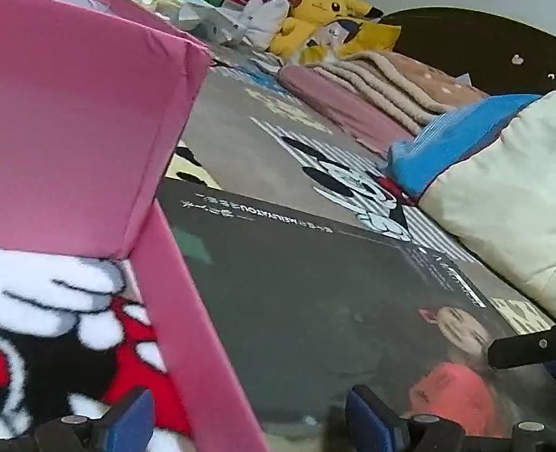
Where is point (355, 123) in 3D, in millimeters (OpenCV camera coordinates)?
(165, -218, 1003)

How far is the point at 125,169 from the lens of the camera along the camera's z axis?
0.197 m

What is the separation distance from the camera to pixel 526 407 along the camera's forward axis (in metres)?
0.243

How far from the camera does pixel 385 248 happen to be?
336 mm

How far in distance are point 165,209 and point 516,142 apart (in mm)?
660

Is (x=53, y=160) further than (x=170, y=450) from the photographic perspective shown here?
Yes

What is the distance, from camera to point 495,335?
313mm

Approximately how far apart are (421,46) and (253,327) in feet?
4.890

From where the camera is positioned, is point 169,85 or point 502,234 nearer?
point 169,85

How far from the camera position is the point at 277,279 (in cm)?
21.8

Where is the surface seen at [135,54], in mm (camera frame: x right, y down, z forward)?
(-53, -66, 170)

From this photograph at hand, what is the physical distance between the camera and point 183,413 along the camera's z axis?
0.161 meters

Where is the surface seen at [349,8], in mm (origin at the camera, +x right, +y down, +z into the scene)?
(294, -880, 1787)

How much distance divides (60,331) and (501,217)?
0.589 metres

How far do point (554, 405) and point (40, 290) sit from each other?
1.015ft

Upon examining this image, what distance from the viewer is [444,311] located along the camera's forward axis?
0.298 meters

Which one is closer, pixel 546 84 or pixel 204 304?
pixel 204 304

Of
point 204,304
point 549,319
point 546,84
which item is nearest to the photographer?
point 204,304

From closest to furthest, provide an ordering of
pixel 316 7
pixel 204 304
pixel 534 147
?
pixel 204 304 → pixel 534 147 → pixel 316 7

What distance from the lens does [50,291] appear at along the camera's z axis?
17.9cm

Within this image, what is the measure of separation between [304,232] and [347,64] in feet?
3.301

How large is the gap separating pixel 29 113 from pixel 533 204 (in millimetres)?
624

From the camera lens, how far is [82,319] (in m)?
0.175
